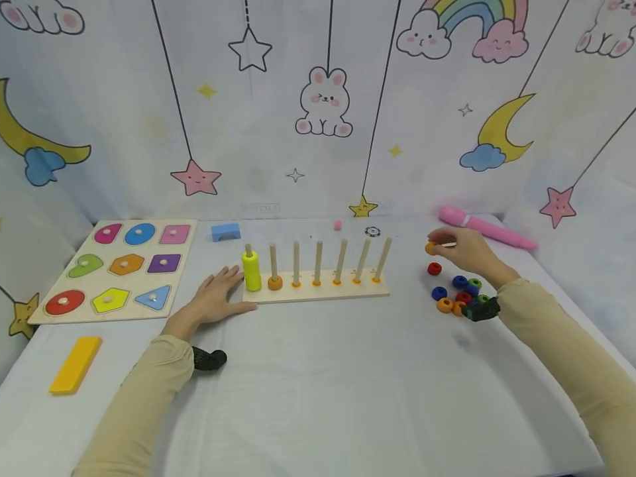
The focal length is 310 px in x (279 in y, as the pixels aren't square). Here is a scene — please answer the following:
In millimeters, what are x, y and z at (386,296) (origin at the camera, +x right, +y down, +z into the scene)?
(138, 130, 622)

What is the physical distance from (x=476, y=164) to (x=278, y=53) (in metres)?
0.512

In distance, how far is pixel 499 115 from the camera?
0.646 meters

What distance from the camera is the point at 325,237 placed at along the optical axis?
29.67 inches

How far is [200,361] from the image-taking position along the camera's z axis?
1.512ft

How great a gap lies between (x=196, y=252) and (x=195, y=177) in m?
0.180

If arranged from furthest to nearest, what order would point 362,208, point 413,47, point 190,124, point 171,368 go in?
1. point 362,208
2. point 190,124
3. point 413,47
4. point 171,368

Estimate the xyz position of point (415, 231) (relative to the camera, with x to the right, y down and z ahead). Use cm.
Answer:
(25.1, -2.0, 79.0)

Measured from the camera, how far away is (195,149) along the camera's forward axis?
638mm

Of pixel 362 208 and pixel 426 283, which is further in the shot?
pixel 362 208

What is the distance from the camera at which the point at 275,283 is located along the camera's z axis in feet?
1.976

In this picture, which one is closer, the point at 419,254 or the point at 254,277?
the point at 254,277

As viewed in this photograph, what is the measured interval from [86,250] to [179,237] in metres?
0.178

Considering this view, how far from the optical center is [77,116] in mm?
577

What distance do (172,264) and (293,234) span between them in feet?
0.890

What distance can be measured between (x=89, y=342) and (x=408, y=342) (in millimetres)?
522

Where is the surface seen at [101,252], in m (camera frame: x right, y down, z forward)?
(-0.447, 0.033, 0.659)

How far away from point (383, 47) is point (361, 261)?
1.369ft

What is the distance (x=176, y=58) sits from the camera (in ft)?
1.703

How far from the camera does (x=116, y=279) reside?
61.2 cm

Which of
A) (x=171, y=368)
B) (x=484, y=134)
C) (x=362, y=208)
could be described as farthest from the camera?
(x=362, y=208)

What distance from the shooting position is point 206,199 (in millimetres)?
726

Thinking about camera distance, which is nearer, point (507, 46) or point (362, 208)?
point (507, 46)
